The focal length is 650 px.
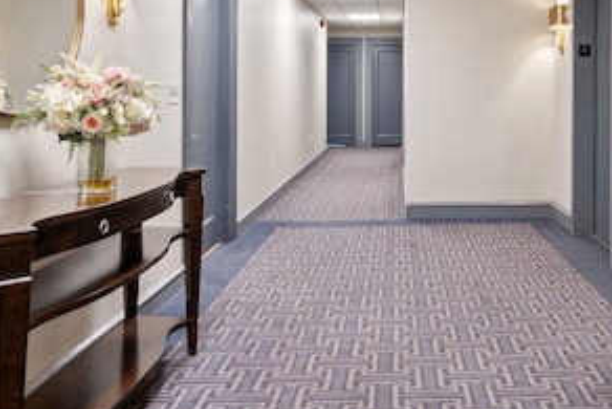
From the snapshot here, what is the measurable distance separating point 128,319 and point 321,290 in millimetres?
1187

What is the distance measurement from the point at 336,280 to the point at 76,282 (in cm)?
216

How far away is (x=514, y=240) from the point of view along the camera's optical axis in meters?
5.11

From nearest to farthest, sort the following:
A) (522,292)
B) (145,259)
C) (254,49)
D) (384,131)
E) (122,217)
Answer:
(122,217) → (145,259) → (522,292) → (254,49) → (384,131)

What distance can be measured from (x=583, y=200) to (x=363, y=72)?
314 inches

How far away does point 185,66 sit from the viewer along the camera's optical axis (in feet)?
13.2

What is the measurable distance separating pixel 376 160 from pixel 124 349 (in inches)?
327

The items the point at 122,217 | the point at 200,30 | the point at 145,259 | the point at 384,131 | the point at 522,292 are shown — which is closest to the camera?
the point at 122,217

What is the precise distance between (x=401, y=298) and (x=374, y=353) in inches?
31.4

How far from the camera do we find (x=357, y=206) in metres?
6.84

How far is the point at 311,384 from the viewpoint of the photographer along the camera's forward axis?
2.81 metres

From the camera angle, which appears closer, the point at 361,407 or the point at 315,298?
the point at 361,407

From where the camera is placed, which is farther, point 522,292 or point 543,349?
point 522,292

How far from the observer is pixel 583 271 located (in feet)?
13.6

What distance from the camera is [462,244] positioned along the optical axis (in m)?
5.03

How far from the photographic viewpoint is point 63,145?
2804 millimetres

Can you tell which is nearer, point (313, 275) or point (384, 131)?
point (313, 275)

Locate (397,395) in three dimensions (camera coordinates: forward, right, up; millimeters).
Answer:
(2662, 377, -742)

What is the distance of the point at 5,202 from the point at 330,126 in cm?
1078

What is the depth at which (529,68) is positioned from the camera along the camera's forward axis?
18.4 feet

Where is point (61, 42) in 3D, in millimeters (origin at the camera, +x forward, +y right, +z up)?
(2619, -922, 634)

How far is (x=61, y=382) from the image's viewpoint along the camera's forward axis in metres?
2.62

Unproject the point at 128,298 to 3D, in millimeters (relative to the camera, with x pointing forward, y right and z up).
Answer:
(3367, -813, -426)
